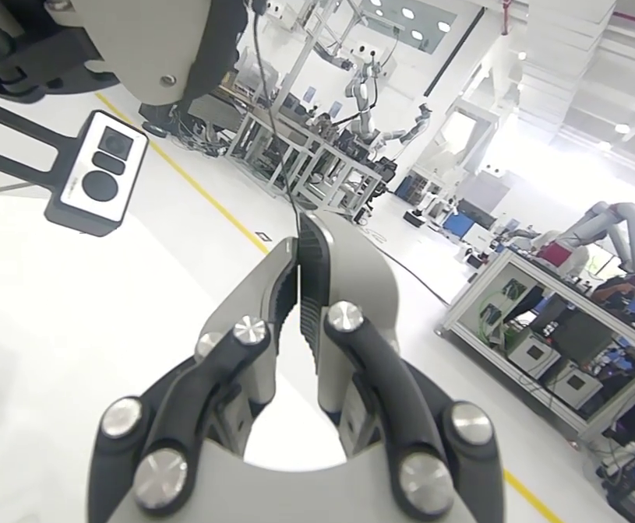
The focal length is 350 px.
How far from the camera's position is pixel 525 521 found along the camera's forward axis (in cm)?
166.9

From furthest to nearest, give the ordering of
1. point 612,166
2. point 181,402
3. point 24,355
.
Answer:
point 612,166 > point 24,355 > point 181,402

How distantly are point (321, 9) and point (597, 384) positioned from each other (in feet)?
13.825

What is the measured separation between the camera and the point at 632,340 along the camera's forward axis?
2.570 meters

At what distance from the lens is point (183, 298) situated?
0.474 m

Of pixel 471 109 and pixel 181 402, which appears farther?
pixel 471 109

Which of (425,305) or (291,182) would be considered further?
(291,182)

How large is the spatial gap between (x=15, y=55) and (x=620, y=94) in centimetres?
776.0

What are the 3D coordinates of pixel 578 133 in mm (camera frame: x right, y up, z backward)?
(4562, 2288, -6248)

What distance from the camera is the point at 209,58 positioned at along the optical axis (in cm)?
11.7

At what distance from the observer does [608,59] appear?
508.4cm

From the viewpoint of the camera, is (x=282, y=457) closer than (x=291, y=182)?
Yes

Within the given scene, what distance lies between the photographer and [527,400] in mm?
2908

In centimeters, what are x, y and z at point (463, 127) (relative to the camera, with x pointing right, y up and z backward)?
(264.9, 249.3, -634.7)

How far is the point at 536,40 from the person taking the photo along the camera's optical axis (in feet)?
16.504

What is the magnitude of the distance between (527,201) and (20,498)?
23.970 feet

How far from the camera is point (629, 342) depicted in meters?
2.593

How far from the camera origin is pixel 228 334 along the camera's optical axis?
83 mm

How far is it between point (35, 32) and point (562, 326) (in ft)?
11.324

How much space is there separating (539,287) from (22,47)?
3.341 metres

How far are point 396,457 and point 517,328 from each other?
3373 millimetres

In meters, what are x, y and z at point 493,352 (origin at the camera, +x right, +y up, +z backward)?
(1.332, -0.683, -2.807)

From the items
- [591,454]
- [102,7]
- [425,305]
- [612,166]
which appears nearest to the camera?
[102,7]
